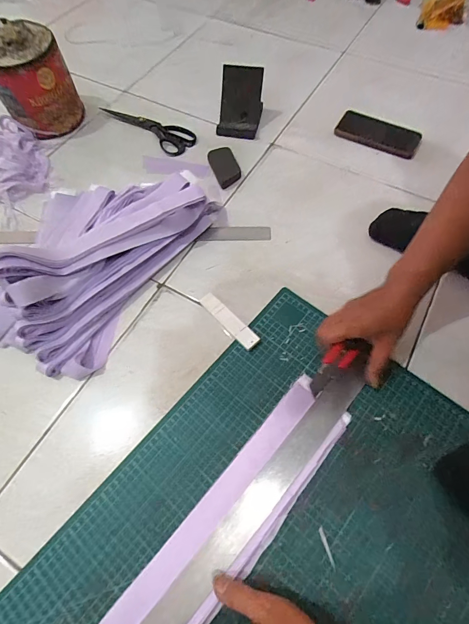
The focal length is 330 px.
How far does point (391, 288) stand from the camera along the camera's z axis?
1.331 feet

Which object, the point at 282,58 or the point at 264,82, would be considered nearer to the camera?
the point at 264,82

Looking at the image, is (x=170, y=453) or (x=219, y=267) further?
(x=219, y=267)

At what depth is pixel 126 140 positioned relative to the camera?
0.70m

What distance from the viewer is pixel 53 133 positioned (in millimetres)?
704

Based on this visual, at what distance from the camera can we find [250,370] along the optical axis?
47.9 cm

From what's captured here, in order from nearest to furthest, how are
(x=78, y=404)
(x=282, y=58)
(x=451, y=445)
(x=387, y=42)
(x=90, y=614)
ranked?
(x=90, y=614) < (x=451, y=445) < (x=78, y=404) < (x=282, y=58) < (x=387, y=42)

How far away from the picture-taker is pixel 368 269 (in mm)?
540

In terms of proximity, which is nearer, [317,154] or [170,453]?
[170,453]

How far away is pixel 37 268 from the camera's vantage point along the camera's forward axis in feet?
1.57

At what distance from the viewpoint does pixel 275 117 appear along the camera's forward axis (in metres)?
0.73

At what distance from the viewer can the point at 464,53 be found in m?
0.80

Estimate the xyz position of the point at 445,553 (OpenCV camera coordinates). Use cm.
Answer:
(24.5, 28.1, 37.1)

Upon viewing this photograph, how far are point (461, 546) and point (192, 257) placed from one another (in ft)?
1.76

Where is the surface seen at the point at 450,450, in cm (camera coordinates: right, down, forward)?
(27.7, 17.9, 41.3)

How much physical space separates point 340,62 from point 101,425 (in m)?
0.97

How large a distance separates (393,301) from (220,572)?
37.5cm

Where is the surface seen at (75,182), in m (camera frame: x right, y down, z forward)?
(-0.315, -0.257, 0.664)

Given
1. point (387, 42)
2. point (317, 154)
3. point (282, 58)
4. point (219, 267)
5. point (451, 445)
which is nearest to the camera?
point (451, 445)

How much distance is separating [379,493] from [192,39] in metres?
1.09

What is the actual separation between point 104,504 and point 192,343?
0.24 metres

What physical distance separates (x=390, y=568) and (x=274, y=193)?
1.955 ft

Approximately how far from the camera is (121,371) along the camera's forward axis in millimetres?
486
